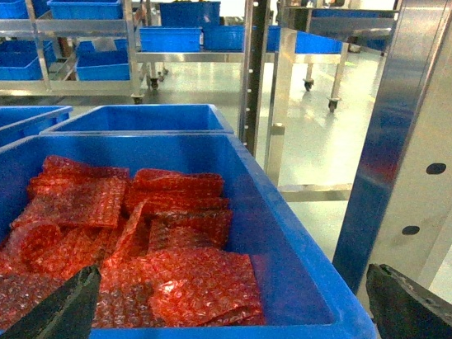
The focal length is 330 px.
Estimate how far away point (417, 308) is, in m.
0.081
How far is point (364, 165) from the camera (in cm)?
25.7
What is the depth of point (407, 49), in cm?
20.1
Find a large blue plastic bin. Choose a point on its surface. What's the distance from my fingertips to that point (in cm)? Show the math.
Where the fingertips would meet: pixel (229, 280), depth: about 10.1 cm
Large blue plastic bin: pixel (185, 113), depth: about 100.3 cm
Ahead = object depth - fingertip depth = 100.3 - 10.1 = 90.2 cm
Right of the fingertips: about -5.5 cm
Down from the fingertips: about -30.1 cm
Distance = sqrt(ahead^2 + right^2 + down^2) = sqrt(90.2^2 + (-5.5)^2 + (-30.1)^2) = 95.2 cm
